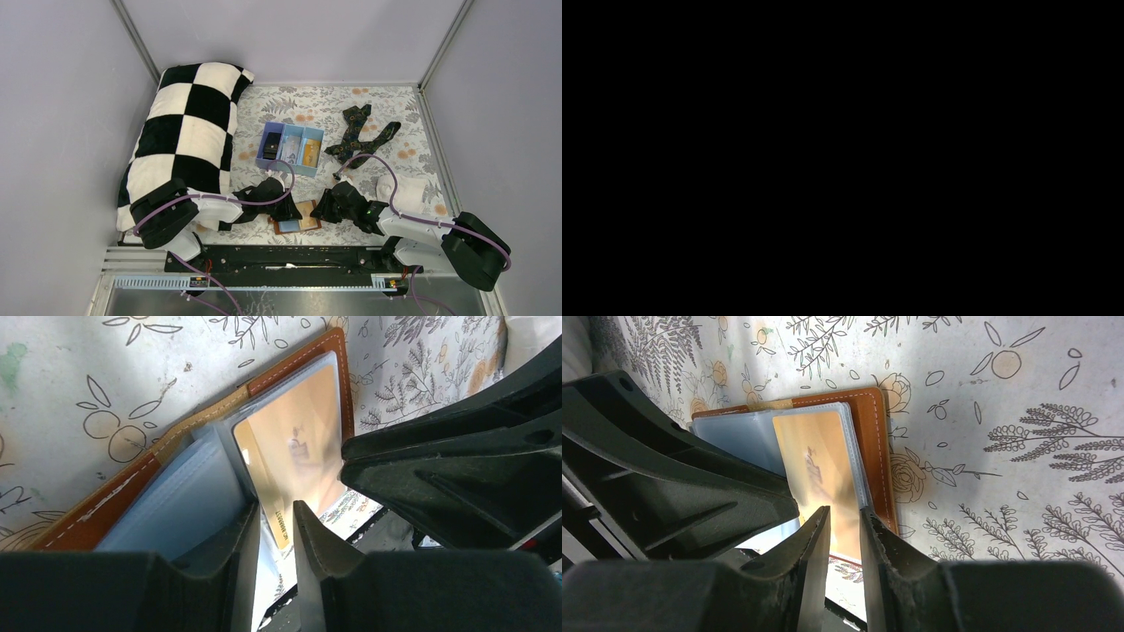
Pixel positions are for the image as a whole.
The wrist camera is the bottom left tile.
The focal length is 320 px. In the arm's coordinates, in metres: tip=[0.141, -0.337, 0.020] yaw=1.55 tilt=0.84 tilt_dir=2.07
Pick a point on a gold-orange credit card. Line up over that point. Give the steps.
Gold-orange credit card: pixel (292, 438)
Going straight down, the gripper lands at: (274, 501)
Error right in the image ~ 0.010 m
Error up in the image ~ 0.030 m
Image right, in the arm's axes = (cos(yaw), sin(yaw)) = (cos(1.55), sin(1.55)) = (0.021, 1.000)
Image up, in the arm's axes = (-sin(yaw), cos(yaw)) = (-1.000, 0.021)
Move = error right * image right + error up * image up = 0.010 * (0.021, 1.000) + 0.030 * (-1.000, 0.021) = (-0.030, 0.011) m
New position = tip + move = (0.141, -0.337) + (-0.030, 0.011) = (0.111, -0.326) m
Distance to move = sqrt((-0.030)**2 + 0.011**2) = 0.032 m
Lined up before the move (within 0.02 m)? 0.032 >= 0.02, so no
